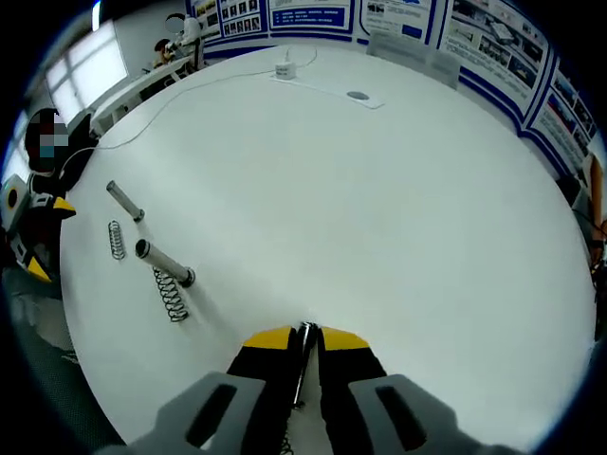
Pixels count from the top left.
The surface at (197, 296) appears at a camera distance of 0.131 m.
Seen from the camera, of the surface at (319, 94) and the surface at (224, 336) the further one is the surface at (319, 94).
The surface at (412, 230) sits 0.158 m from the camera.
The distance from the surface at (319, 94) to the surface at (242, 336) is 0.362 m.
The distance from the surface at (412, 230) to the surface at (224, 336) is 0.172 m.
